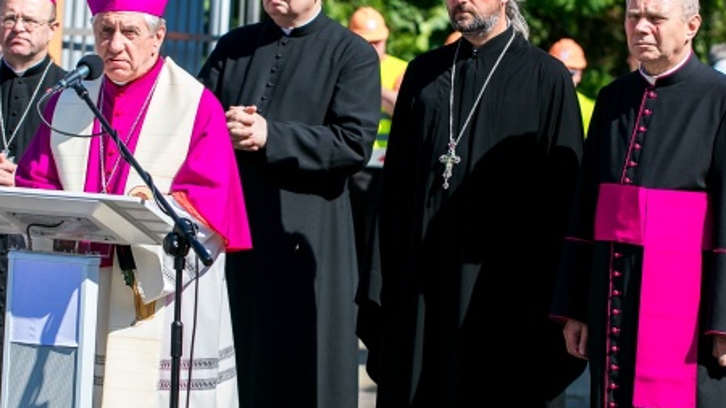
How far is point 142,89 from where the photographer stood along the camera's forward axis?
439 inches

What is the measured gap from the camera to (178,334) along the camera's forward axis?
33.1 feet

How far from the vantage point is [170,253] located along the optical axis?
987cm

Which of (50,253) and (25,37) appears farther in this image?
(25,37)

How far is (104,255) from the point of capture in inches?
430

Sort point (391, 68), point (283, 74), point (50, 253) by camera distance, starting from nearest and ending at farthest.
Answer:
point (50, 253) → point (283, 74) → point (391, 68)

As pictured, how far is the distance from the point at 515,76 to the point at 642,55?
1081 millimetres

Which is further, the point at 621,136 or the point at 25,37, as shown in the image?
the point at 25,37

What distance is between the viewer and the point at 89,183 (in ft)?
36.3

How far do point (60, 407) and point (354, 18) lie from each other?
10.9 meters

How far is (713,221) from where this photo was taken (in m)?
10.8

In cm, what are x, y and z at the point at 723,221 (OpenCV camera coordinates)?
(117, 6, 1060)

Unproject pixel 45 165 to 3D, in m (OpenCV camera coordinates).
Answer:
(-1.08, -0.13, 11.16)

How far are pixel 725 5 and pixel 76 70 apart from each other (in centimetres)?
2289

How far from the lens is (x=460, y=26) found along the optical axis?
1201cm

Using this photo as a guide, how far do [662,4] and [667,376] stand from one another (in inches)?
48.5

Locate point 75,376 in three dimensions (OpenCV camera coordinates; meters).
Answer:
(-0.90, 0.54, 10.19)

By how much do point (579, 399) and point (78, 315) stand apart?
871cm

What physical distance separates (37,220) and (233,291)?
2.79 m

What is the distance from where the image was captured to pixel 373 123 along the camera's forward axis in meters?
12.9

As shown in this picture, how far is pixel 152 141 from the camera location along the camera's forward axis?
11041 mm

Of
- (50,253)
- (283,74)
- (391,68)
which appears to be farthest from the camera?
(391,68)
